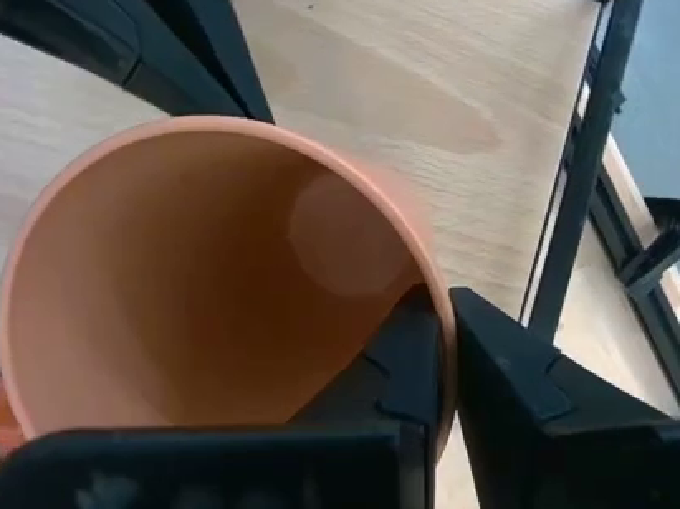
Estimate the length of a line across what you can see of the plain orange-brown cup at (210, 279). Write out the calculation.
True size: about 7.5 cm
Edge pixels: (4, 274), (446, 285)
Size in pixels = sqrt((446 - 4)^2 + (285 - 274)^2) = 442 px
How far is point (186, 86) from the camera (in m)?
0.13
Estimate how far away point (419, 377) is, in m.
0.07
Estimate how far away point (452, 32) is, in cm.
22.8
